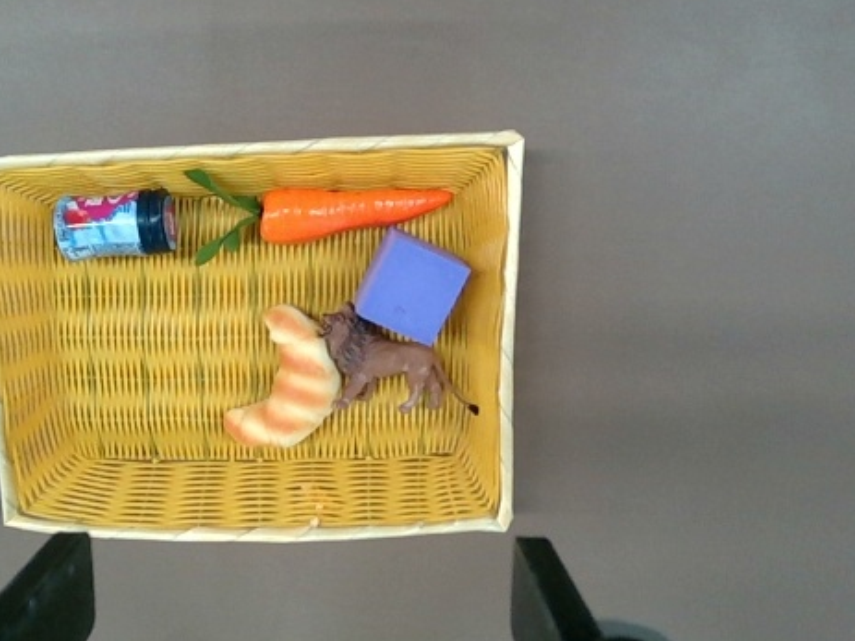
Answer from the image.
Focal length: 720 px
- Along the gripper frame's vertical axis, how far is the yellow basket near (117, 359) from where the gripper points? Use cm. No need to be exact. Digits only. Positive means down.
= 4
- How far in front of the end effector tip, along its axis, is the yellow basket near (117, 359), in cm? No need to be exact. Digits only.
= 41
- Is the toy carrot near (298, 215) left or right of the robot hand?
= left
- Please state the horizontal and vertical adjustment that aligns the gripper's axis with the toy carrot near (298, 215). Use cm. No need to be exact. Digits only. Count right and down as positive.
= [-3, -7]
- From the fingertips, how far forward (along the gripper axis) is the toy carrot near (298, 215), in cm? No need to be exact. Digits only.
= 36
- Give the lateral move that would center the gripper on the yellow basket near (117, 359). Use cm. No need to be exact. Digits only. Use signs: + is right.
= -18
